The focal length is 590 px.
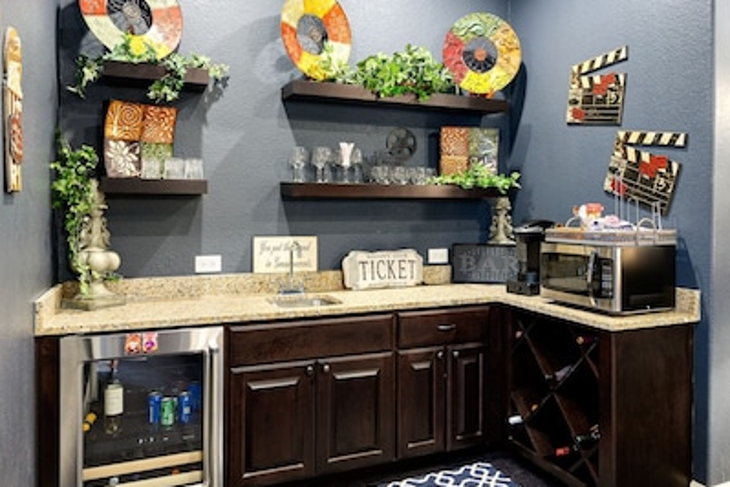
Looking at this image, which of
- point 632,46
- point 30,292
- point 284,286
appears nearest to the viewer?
point 30,292

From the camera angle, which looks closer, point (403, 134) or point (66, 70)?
point (66, 70)

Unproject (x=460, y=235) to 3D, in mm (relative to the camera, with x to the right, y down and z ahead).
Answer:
(632, -57, 3855)

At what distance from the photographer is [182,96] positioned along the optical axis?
10.6ft

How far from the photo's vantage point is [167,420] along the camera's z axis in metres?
2.79

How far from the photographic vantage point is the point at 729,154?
8.22 feet

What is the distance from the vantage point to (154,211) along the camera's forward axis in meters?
3.22

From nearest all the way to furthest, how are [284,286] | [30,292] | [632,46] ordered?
[30,292] < [632,46] < [284,286]

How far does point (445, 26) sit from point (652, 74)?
146 centimetres

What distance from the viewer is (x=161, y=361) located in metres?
2.71

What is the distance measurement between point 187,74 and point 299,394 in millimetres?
1664

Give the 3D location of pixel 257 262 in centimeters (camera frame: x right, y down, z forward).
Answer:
(-59, 10, 340)

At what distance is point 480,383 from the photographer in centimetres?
318

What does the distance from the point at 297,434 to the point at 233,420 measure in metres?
0.31

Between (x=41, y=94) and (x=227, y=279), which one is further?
(x=227, y=279)

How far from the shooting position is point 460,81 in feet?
11.9

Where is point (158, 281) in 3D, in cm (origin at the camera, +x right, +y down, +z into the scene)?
(-106, 19, 321)

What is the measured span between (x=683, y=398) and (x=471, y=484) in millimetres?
1089

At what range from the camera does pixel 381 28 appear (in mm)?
3606

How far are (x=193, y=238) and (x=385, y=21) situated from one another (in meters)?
1.73

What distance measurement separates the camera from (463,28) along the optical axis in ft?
11.8

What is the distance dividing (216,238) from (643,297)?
7.22ft
